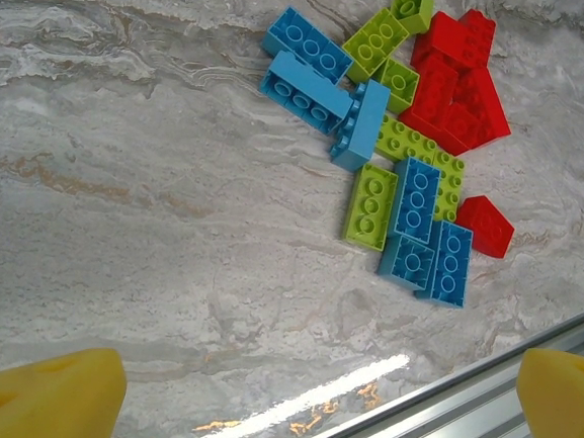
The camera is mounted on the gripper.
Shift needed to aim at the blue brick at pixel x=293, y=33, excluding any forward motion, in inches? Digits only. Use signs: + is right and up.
-0.8, +2.8
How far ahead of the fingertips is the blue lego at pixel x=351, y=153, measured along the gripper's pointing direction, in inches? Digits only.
8.4
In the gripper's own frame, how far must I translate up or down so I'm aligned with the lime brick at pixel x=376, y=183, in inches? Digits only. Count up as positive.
-1.4
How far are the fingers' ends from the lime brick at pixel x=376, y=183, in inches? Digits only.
9.2
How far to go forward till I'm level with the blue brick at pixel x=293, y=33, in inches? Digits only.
10.3
